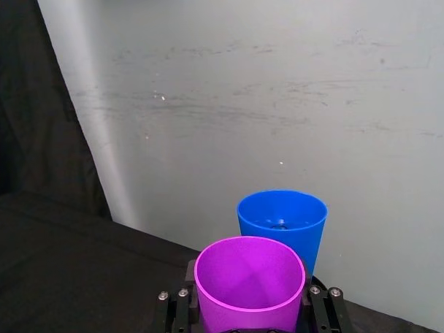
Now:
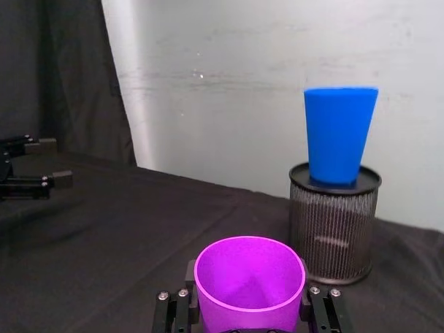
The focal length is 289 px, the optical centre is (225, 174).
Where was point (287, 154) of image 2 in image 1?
[259, 183]
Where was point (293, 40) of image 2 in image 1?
[257, 62]
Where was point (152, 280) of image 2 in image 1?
out of view
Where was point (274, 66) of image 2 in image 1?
[239, 90]
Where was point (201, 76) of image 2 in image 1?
[162, 98]
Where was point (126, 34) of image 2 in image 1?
[79, 50]
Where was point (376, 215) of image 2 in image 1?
[355, 249]
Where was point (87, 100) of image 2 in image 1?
[39, 129]
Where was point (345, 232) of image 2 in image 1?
out of view
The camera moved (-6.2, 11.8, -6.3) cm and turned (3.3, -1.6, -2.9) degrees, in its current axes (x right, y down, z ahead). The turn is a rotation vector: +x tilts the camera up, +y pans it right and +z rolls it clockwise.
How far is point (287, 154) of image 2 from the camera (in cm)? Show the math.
In image 1: (259, 183)
Lens distortion: small
Without the rotation = (259, 183) rotated by (-3.3, 1.6, 2.9) degrees = (266, 202)
Disparity in y = 202 - 154 = 48 px
Pixels from centre = 202 - 174 = 28 px
Depth = (focal length * move down - pixels from centre * move ahead) / disparity = (289 * 11.8 - 28 * (-6.3)) / 48 = (3410.2 - (-176.4)) / 48 = 3586.6 / 48 = 74.7 cm
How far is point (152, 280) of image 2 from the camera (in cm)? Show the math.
In image 1: out of view, so can't triangulate
Estimated depth: about 29.2 cm
